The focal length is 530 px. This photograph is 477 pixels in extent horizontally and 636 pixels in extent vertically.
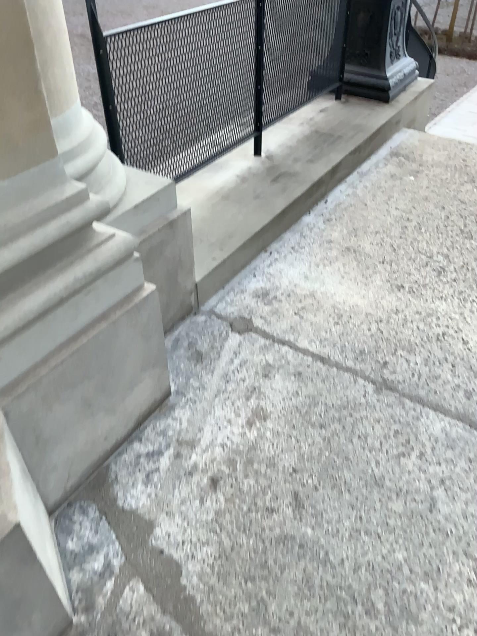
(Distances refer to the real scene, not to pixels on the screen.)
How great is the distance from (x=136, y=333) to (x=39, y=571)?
2.19 ft

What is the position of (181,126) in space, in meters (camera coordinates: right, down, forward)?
(-0.25, -0.84, 2.40)

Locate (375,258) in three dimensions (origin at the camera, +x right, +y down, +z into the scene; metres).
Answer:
(0.66, -0.25, 2.55)

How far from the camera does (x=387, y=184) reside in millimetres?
3195

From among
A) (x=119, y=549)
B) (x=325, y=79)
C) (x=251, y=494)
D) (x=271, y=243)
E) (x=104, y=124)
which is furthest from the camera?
(x=325, y=79)

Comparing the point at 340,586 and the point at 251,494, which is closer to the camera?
the point at 340,586

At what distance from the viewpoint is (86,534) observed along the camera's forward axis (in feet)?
4.84

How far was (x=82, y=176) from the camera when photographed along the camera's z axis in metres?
1.53

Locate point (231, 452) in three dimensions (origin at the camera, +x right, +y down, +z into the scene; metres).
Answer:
(-0.02, 0.45, 1.68)

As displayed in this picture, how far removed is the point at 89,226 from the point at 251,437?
84 centimetres

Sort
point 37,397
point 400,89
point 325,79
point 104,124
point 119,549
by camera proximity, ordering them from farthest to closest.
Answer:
point 400,89, point 325,79, point 104,124, point 119,549, point 37,397

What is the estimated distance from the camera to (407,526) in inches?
58.3

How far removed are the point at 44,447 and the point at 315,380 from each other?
37.9 inches

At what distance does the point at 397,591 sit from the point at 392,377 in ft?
2.51

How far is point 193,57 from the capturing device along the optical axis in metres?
2.31

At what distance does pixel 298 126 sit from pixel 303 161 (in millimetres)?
540

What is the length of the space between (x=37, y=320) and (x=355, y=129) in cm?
283

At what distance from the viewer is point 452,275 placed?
7.93ft

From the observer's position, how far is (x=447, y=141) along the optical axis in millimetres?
3723

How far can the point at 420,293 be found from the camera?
2318mm

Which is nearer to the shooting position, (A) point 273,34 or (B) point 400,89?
(A) point 273,34

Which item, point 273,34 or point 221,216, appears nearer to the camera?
point 221,216

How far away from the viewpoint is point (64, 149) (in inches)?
54.1
